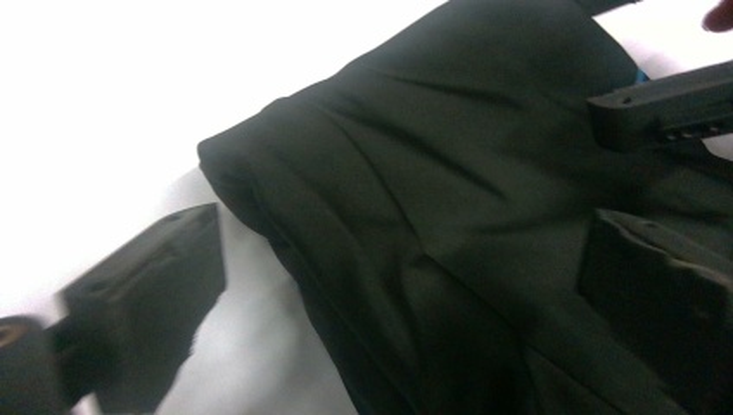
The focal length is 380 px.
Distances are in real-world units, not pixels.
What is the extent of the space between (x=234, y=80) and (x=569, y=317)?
0.514ft

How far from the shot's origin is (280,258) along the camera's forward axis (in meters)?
0.115

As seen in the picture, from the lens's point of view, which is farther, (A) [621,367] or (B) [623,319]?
(A) [621,367]

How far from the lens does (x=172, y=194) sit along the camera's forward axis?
133 mm

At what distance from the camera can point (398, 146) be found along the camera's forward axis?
0.153 m

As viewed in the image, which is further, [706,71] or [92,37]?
[92,37]

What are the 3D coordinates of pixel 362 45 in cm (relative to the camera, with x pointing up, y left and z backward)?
(7.8, 0.2, -18.1)

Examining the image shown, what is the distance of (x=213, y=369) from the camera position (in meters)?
0.113

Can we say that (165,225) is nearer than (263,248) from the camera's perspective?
Yes

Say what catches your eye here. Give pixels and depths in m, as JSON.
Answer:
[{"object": "garment", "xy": [450, 173], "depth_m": 0.151}]

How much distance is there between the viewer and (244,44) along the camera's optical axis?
0.168 meters

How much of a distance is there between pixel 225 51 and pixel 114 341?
0.468ft

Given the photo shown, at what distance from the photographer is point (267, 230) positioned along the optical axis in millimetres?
116

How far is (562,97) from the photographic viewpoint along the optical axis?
17.2cm

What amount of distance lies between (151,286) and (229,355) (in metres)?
0.062

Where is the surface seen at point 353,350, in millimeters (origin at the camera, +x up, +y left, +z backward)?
(-39, 4, -104)

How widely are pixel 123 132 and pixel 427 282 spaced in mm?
123

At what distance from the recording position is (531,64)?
172 mm
